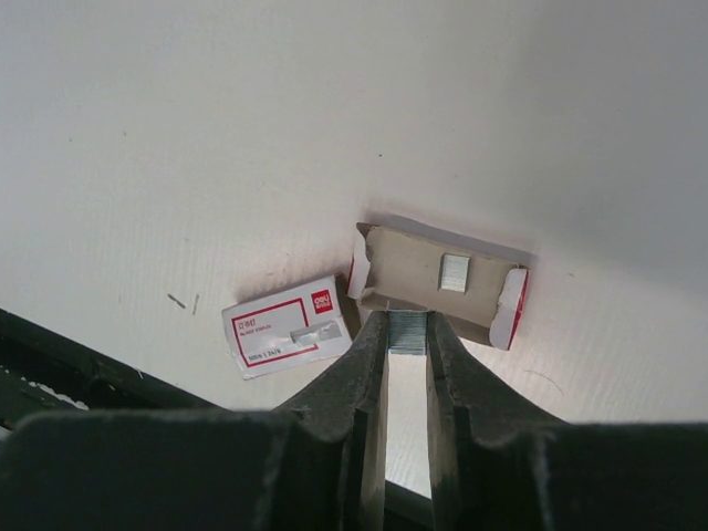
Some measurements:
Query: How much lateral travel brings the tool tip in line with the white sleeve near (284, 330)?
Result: Probably 6.1 cm to the left.
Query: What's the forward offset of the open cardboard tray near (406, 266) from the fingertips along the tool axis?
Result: 5.8 cm.
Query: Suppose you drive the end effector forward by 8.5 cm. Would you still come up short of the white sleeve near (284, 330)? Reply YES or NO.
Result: NO.
